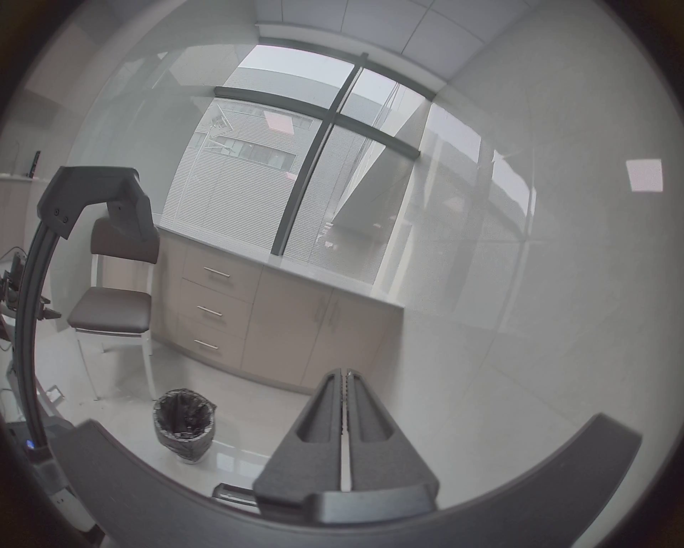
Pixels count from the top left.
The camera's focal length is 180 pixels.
<question>How far is the spot at pixel 492,363 from me, looking through this camera?
Options: 40.7 cm | 17.4 cm | 11.4 cm | 26.6 cm</question>
<answer>40.7 cm</answer>
<question>Camera-to-spot at pixel 230,375 range?
Options: 58.5 cm | 99.1 cm</question>
<answer>99.1 cm</answer>
<question>Compared with the spot at pixel 455,156, is the spot at pixel 449,415 closer to the camera?
Options: No | Yes</question>
<answer>Yes</answer>
<question>Quick one: the spot at pixel 194,263 or the spot at pixel 339,139, which is farther out from the camera?
Options: the spot at pixel 339,139 | the spot at pixel 194,263</question>
<answer>the spot at pixel 339,139</answer>
<question>Camera distance of the spot at pixel 302,302?
Options: 135.1 cm | 93.5 cm | 281.7 cm | 195.1 cm</question>
<answer>93.5 cm</answer>
<question>How distant is the spot at pixel 194,263 from the spot at pixel 492,363?
Options: 69.4 cm | 132.9 cm</question>
<answer>132.9 cm</answer>
